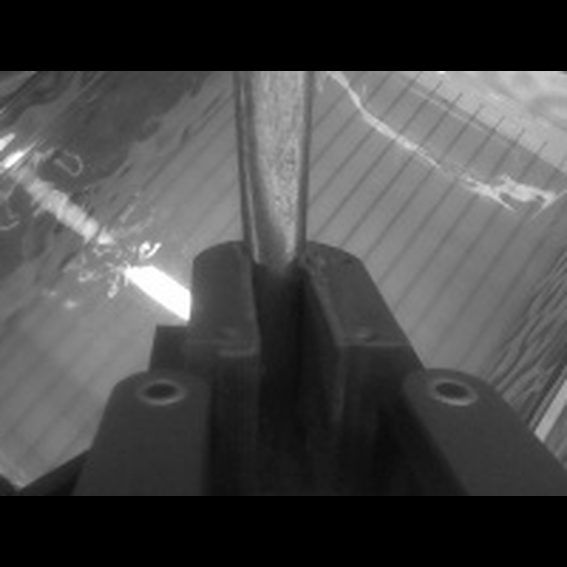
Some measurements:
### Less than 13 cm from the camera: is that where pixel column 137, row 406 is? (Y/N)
Y

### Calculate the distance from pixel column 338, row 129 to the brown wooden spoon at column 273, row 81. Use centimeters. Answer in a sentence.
The actual distance between pixel column 338, row 129 and the brown wooden spoon at column 273, row 81 is close to 18.4 cm.

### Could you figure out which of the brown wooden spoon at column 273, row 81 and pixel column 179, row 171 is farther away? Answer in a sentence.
Out of the brown wooden spoon at column 273, row 81 and pixel column 179, row 171, the one further from the camera is pixel column 179, row 171.

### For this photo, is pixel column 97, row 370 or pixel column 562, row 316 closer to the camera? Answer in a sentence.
Of pixel column 562, row 316 and pixel column 97, row 370, the one nearer the lens is pixel column 562, row 316.

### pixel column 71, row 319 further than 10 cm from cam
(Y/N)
Y

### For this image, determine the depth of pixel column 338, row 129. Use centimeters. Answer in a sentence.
Pixel column 338, row 129 is at a depth of 26.4 cm.

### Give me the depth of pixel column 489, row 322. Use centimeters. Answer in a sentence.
Pixel column 489, row 322 sits 24.2 cm from the camera.

